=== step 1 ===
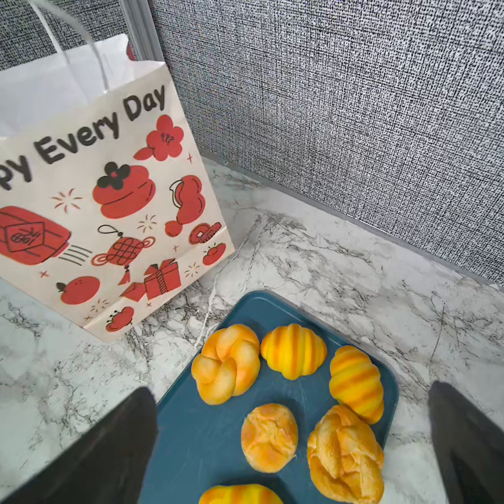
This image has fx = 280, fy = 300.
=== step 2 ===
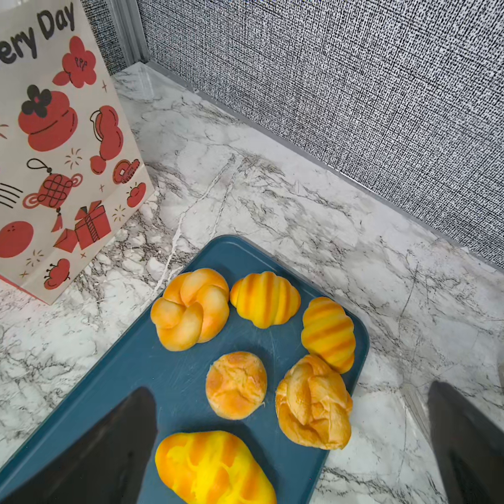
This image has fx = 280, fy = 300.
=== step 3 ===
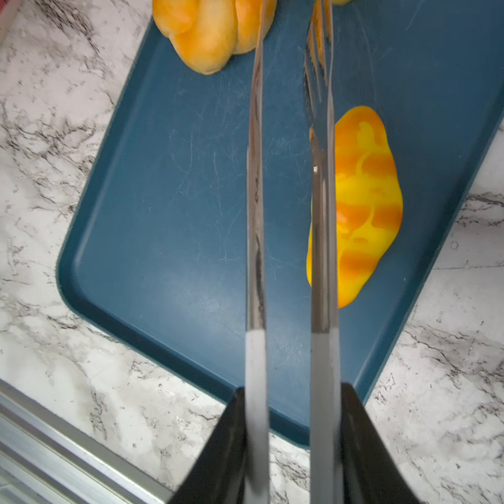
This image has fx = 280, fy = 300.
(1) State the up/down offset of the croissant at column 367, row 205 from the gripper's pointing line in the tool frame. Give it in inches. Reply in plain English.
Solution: According to the wrist camera, the croissant at column 367, row 205 sits relative to the claw's center line at 1 inch up.
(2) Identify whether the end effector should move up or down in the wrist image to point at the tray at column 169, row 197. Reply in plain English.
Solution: To point straight at the tray at column 169, row 197, the robot's hand shifts in its camera picture up.
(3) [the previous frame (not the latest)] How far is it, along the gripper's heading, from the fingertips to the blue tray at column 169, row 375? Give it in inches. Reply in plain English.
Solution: For the fingertips to be even with the blue tray at column 169, row 375, the arm must advance 7 inches.
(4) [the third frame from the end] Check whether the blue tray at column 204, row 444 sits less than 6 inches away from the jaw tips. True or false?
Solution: False
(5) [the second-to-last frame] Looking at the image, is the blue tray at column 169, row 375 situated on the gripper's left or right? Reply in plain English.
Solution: With respect to the fingers, the blue tray at column 169, row 375 is located on the left.
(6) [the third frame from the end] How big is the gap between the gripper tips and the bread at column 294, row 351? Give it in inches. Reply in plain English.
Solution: Measured at the fingertips, my distance to the bread at column 294, row 351 is 12 inches.
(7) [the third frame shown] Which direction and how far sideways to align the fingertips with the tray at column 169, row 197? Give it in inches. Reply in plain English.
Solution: Measured left/right from the fingertips, the tray at column 169, row 197 sits 4 inches to the left.
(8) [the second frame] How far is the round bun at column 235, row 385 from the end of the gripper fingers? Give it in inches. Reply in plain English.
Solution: The round bun at column 235, row 385 is located 9 inches from the end effector's fingertips.
